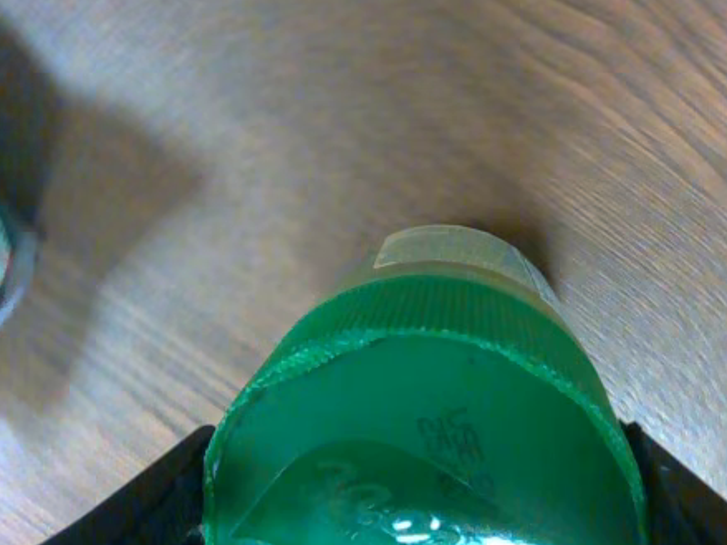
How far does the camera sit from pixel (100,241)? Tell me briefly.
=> Its depth is about 177 millimetres.
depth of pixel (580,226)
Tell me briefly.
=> 142 millimetres from the camera.
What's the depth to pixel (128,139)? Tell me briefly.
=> 166 millimetres from the camera.
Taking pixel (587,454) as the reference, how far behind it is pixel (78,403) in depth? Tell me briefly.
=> Pixel (78,403) is 131 millimetres farther back.
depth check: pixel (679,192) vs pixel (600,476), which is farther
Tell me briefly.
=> Pixel (679,192) is further away.
